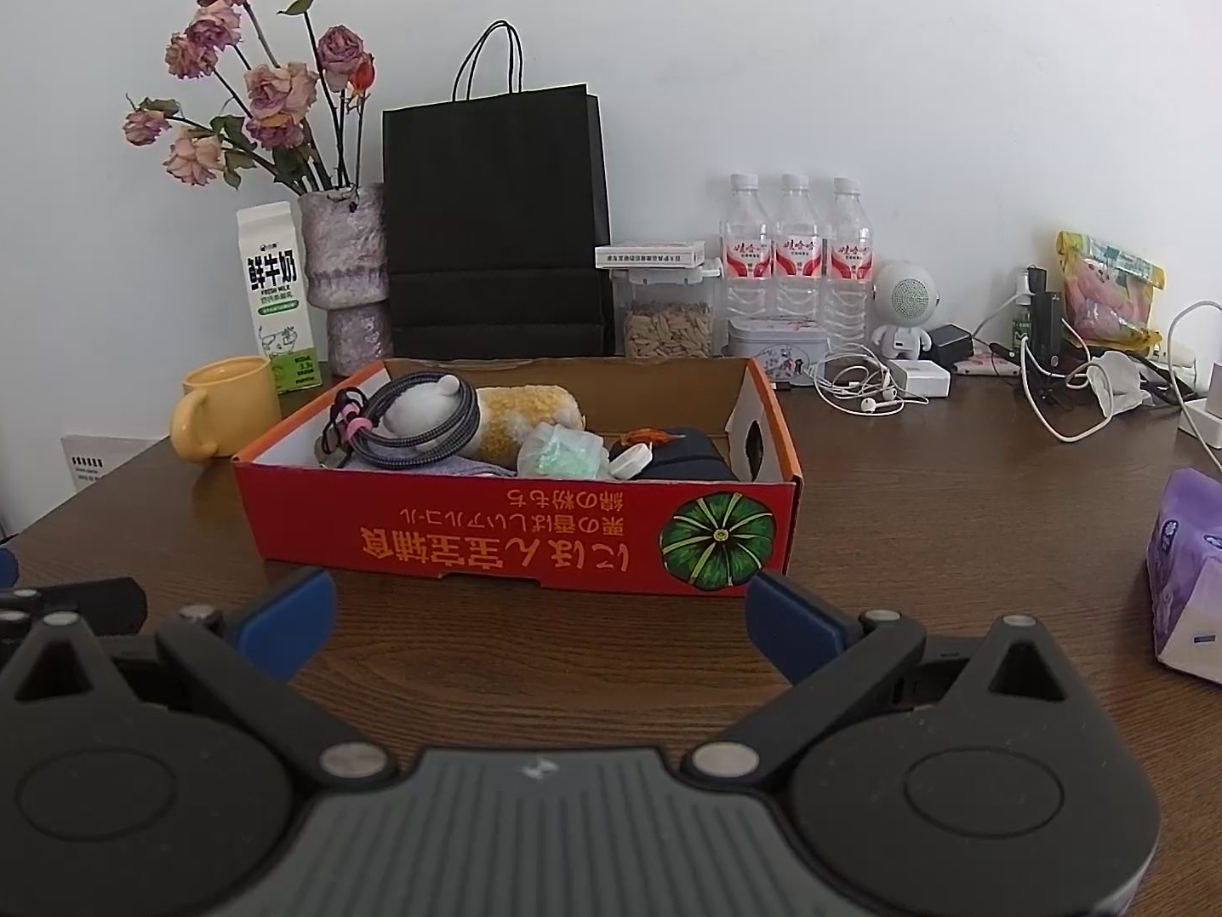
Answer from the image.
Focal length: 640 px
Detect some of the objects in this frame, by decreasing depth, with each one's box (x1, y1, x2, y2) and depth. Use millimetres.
flower vase: [299, 184, 391, 376]; 722 mm
milk carton: [237, 201, 321, 393]; 700 mm
plastic water bottle: [722, 173, 773, 318]; 693 mm
black paper bag: [383, 22, 612, 358]; 672 mm
plastic water bottle: [774, 175, 824, 321]; 667 mm
clear plastic container: [596, 242, 723, 358]; 665 mm
plastic water bottle: [824, 177, 873, 349]; 658 mm
yellow mug: [169, 356, 281, 462]; 542 mm
coiled black cable: [322, 370, 480, 469]; 419 mm
red cardboard box: [234, 358, 802, 595]; 316 mm

